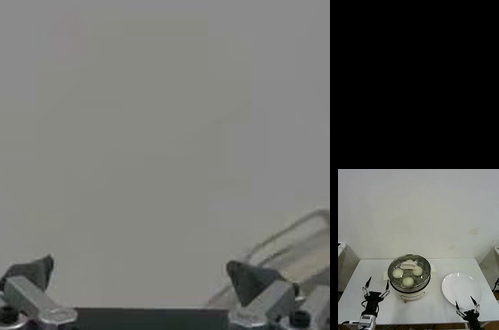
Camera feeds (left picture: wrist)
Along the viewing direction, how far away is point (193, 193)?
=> roughly 667 mm
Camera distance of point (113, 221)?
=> roughly 652 mm
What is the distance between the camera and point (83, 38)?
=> roughly 661 mm
